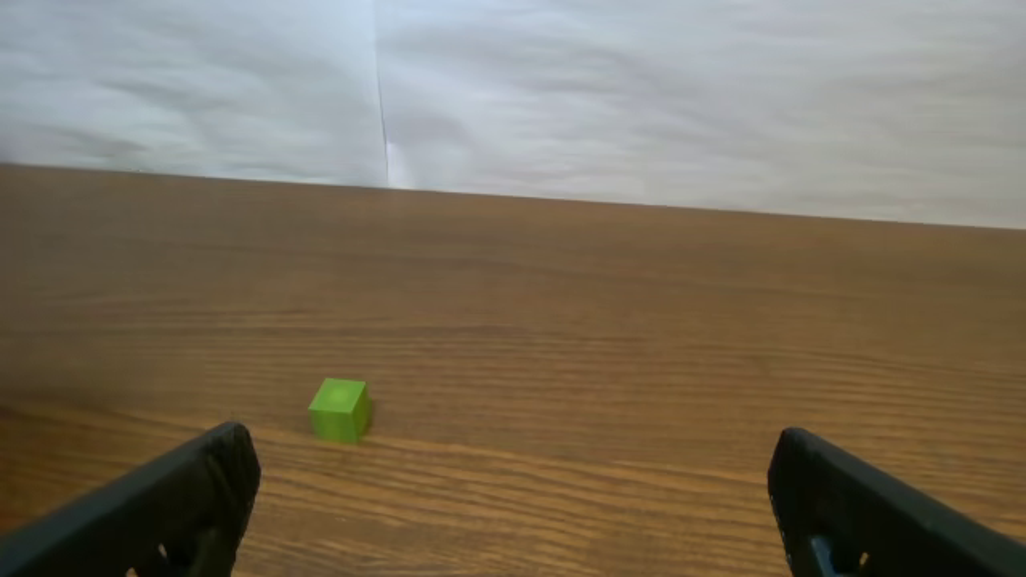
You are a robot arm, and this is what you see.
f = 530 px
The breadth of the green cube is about 3.6 centimeters.
